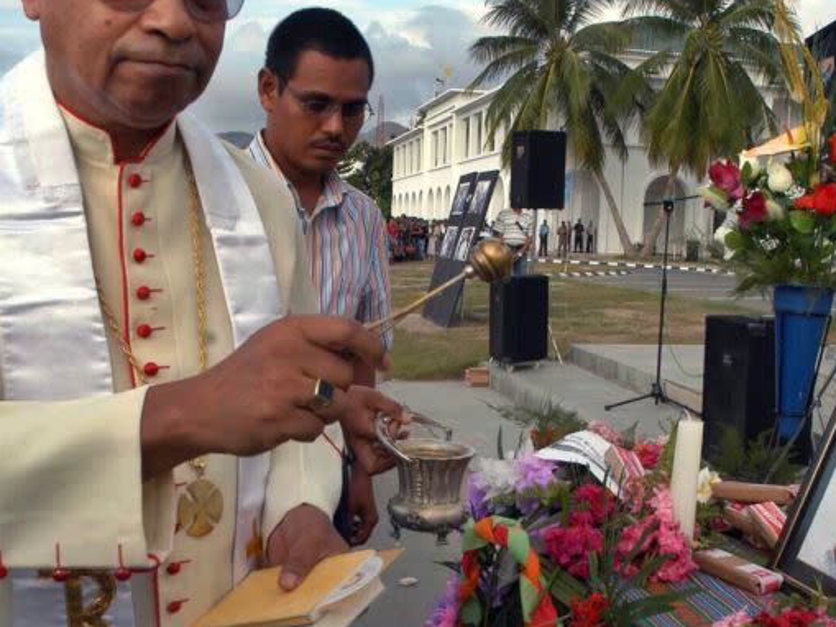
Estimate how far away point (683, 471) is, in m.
1.69
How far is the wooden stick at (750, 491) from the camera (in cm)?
195.4
